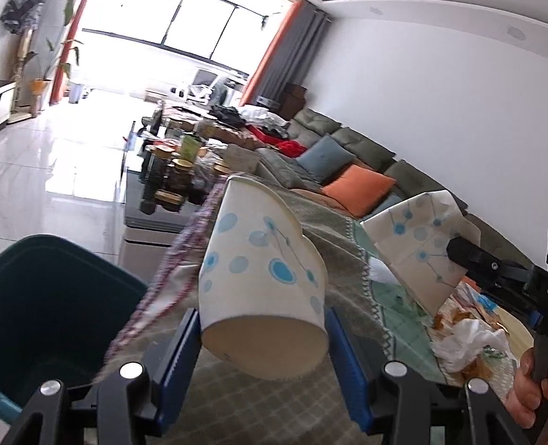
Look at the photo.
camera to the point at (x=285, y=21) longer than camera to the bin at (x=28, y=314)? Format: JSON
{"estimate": true}
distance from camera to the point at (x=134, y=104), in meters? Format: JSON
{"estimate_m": 3.541}
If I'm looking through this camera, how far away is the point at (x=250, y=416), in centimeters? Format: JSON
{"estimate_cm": 12.7}
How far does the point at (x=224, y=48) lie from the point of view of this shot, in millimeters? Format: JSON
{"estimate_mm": 3999}
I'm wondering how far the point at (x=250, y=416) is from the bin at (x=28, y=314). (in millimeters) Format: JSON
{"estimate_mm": 271}
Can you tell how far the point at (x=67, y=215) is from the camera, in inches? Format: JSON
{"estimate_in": 46.6}
